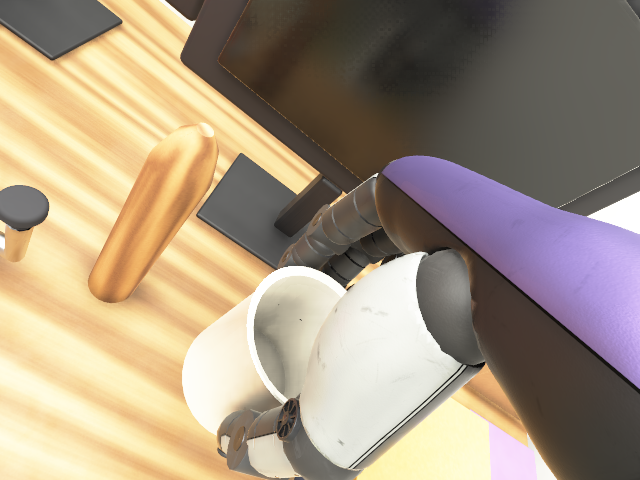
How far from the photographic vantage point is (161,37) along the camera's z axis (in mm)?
671

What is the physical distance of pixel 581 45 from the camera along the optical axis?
341 millimetres

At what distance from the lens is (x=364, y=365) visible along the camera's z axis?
0.431 ft

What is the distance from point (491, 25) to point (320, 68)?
16.4 centimetres

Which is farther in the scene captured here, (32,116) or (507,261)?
(32,116)

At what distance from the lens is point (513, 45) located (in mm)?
354

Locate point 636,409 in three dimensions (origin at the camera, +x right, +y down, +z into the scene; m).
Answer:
(0.059, 0.032, 0.073)

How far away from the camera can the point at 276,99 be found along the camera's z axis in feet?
1.473

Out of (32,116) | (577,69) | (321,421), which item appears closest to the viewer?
(321,421)

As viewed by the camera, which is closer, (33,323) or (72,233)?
(33,323)

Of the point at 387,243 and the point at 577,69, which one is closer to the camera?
the point at 387,243

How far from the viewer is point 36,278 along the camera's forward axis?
39.8cm

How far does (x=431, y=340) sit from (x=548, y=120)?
362mm

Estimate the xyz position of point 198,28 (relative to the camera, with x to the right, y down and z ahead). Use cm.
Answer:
(-13.0, -22.6, 42.3)

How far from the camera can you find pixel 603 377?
78 millimetres

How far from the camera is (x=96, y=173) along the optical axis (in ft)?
1.600

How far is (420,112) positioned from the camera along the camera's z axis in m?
0.418

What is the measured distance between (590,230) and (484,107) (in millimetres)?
337

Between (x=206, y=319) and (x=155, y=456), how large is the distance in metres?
0.152

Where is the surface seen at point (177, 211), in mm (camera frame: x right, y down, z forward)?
(-107, -21, 298)

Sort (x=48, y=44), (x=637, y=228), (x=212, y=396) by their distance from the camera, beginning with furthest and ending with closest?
1. (x=637, y=228)
2. (x=48, y=44)
3. (x=212, y=396)

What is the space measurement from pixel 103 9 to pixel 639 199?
4.411ft

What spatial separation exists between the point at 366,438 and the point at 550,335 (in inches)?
3.11
